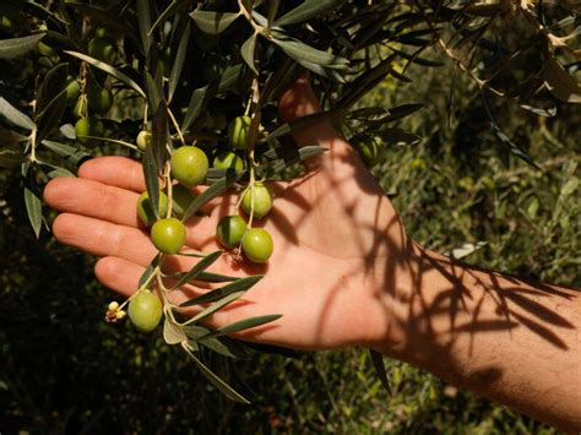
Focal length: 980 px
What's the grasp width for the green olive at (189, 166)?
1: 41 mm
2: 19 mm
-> 2
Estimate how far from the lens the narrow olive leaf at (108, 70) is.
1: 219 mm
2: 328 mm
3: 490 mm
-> 3
